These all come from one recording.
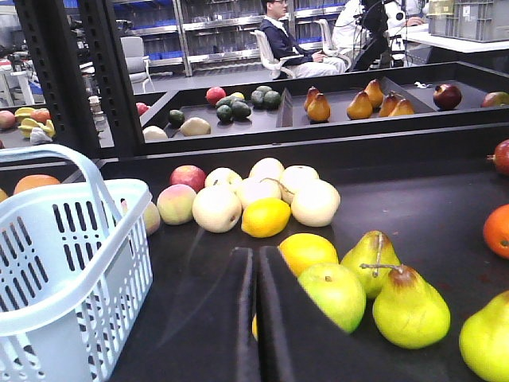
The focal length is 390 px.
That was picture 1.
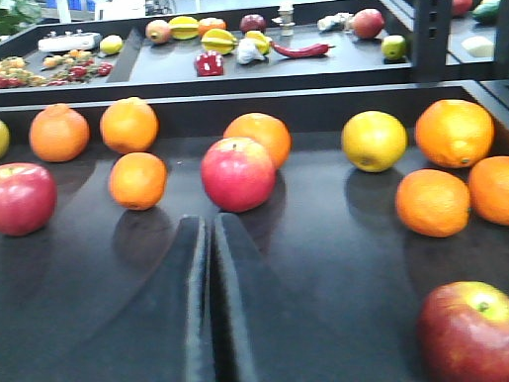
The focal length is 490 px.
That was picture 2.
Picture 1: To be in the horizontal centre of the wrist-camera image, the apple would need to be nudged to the left.
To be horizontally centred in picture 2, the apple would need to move right.
